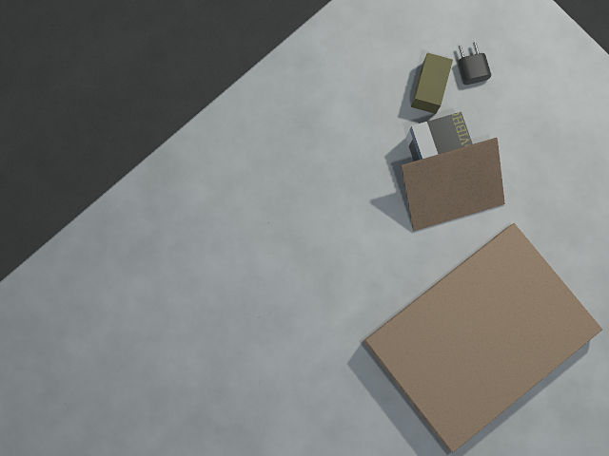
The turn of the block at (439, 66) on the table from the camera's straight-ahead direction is 13 degrees.
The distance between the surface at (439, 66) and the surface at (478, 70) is 5.2cm.
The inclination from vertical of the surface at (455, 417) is 90 degrees.
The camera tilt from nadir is 9 degrees.
